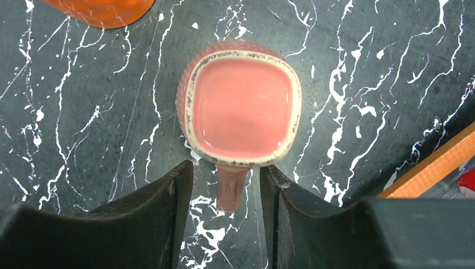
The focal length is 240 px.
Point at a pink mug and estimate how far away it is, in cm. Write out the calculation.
Pixel: (240, 106)
Endpoints: (189, 143), (301, 92)
Apparent span = sqrt((301 - 189)^2 + (143 - 92)^2) = 123 px
Actual span: about 5.3 cm
Distance from the camera = focal length * actual span / apparent span = 240 * 5.3 / 123 = 10.3 cm
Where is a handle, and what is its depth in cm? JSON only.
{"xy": [231, 190], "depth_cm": 13.5}
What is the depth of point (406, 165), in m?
0.227
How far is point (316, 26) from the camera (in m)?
0.196
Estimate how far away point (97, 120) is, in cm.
20.1
